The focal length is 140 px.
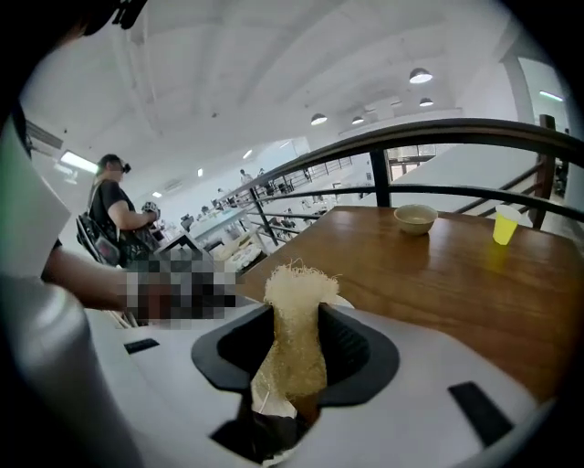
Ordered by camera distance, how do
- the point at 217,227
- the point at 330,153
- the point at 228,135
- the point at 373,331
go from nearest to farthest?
the point at 373,331 < the point at 330,153 < the point at 217,227 < the point at 228,135

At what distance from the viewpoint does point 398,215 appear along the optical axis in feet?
1.094

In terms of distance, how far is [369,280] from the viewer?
0.827 ft

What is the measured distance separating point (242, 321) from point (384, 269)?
0.955 ft

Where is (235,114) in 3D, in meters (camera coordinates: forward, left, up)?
(2.881, 1.566, 3.269)

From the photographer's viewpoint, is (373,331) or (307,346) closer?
(373,331)

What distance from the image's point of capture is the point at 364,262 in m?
0.295

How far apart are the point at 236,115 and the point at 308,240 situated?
4.389 m

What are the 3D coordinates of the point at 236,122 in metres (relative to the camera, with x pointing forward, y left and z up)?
(3.049, 1.575, 3.112)

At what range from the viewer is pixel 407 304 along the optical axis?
178mm

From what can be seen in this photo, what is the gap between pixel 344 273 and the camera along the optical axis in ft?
0.953

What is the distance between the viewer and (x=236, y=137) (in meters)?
3.342

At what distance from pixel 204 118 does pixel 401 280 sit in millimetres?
4558

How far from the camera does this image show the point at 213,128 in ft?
9.220

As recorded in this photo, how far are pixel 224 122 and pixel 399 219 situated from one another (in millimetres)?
4471

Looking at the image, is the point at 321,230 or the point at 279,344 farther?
the point at 321,230

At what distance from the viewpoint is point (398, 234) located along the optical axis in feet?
1.063

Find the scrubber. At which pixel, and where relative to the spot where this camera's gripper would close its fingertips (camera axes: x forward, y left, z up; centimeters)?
(294, 315), offset (-1.0, -0.7, -0.8)
